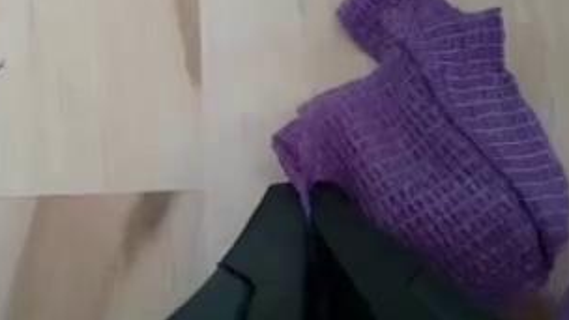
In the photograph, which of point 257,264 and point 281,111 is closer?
point 257,264

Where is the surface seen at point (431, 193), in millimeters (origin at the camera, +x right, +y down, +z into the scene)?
(23, 5, 98)

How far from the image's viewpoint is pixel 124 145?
111mm

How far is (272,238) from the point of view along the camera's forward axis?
0.268 feet

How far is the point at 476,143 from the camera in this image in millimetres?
101

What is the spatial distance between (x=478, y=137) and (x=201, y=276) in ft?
0.17

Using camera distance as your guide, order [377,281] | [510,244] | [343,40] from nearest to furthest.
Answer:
1. [377,281]
2. [510,244]
3. [343,40]

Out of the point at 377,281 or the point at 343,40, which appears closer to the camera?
the point at 377,281

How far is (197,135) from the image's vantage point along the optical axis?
0.370 feet

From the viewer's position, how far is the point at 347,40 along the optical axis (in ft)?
0.40

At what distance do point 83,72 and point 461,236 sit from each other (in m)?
0.07

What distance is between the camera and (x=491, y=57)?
4.35 inches

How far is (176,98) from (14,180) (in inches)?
1.31

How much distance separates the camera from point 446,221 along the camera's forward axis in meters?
0.10

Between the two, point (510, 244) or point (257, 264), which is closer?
point (257, 264)

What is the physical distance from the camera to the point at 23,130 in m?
0.11

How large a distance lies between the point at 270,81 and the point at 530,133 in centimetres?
4.7

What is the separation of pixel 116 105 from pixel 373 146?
4.9 cm

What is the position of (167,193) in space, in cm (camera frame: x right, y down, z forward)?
(-2.1, 0.6, 10.9)

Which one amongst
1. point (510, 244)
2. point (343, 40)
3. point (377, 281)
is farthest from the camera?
point (343, 40)

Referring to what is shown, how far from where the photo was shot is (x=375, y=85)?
0.350 feet

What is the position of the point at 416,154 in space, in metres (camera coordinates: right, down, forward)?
(0.021, -0.001, 0.101)

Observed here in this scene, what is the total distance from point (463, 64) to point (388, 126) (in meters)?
0.02
